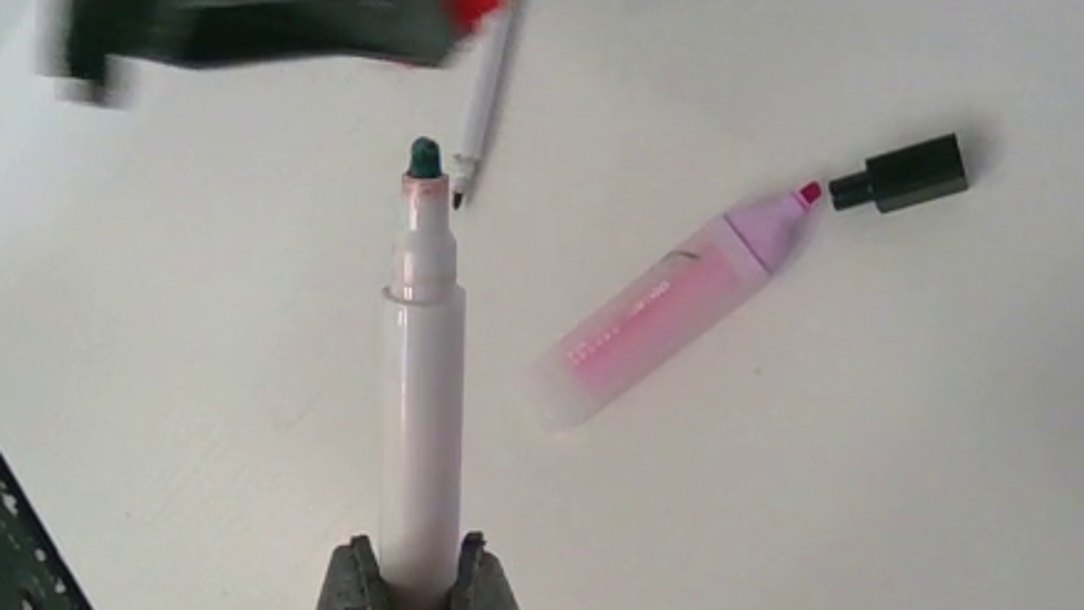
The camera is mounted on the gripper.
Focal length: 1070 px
Q: If this photo were printed and then turned round through a half circle, which side would the black cap at [916, 174] be on, left or right?
(a) left
(b) right
A: (a)
Q: To centre the black cap at [916, 174] in the frame, would a left or right pan of the camera help?
(a) left
(b) right
A: (b)
